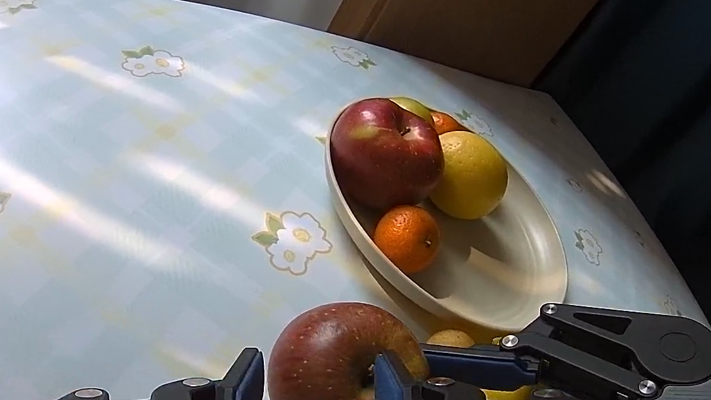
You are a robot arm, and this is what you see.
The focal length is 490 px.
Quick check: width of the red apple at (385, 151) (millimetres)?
Around 64 millimetres.
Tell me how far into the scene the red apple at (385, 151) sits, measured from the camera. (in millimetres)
Around 262 millimetres.
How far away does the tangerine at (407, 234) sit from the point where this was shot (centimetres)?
Around 26.0 centimetres.
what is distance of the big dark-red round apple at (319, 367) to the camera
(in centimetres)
Around 15.9 centimetres.
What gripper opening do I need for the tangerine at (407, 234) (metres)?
Around 0.037 metres.
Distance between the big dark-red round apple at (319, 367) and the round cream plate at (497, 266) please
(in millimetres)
Around 215 millimetres.
